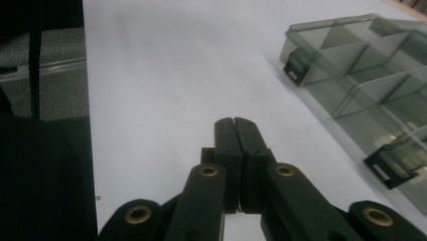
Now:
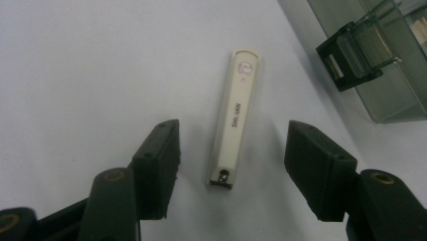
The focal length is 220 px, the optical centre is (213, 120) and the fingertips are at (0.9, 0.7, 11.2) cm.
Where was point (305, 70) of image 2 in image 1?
[359, 174]
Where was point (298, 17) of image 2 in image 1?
[343, 141]
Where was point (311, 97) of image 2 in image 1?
[369, 193]
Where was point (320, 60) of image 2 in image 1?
[367, 168]
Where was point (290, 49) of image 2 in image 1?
[344, 161]
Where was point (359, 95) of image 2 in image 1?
[403, 195]
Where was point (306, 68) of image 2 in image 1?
[359, 173]
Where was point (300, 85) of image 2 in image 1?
[358, 184]
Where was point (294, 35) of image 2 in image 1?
[345, 152]
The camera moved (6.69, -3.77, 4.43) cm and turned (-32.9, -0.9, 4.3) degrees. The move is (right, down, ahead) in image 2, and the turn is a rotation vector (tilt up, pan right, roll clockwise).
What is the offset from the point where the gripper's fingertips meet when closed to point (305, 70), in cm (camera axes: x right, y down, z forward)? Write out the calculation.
Same point in image 1: (359, 174)
Lens distortion: small
Without the rotation = (359, 174) rotated by (32.9, 0.9, -4.3) degrees = (369, 31)
Parallax in x = 369 - 305 = 64 px
Pixels from centre = 369 - 213 = 156 px
Depth = (focal length * move right - pixels from centre * move ahead) / parallax = (220 * 6.69 - 156 * 4.43) / 64 = (1471.8 - 691.08) / 64 = 780.72 / 64 = 12.2 cm
Right of the camera = (x - centre x) * depth / focal length = (305 - 213) * 12.2 / 220 = 5.1 cm
Down from the camera = (y - centre y) * depth / focal length = (70 - 120) * 12.2 / 220 = -2.8 cm
From the fingertips = (right, down, depth) - fingertips = (5.1, -2.8, 12.2) - (0.9, 0.7, 11.2) = (4.2, -3.5, 1.0) cm
Between the fingers? no
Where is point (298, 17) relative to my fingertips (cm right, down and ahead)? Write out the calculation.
Same point in image 1: (343, 141)
Lens distortion: small
Without the rotation = (343, 141) rotated by (32.9, 0.9, -4.3) degrees = (362, -7)
Parallax in x = 362 - 298 = 64 px
Pixels from centre = 362 - 213 = 149 px
Depth = (focal length * move right - pixels from centre * move ahead) / parallax = (220 * 6.69 - 149 * 4.43) / 64 = (1471.8 - 660.07) / 64 = 811.73 / 64 = 12.7 cm
Right of the camera = (x - centre x) * depth / focal length = (298 - 213) * 12.7 / 220 = 4.9 cm
Down from the camera = (y - centre y) * depth / focal length = (17 - 120) * 12.7 / 220 = -5.9 cm
From the fingertips = (right, down, depth) - fingertips = (4.9, -5.9, 12.7) - (0.9, 0.7, 11.2) = (4.0, -6.6, 1.5) cm
Between the fingers? no
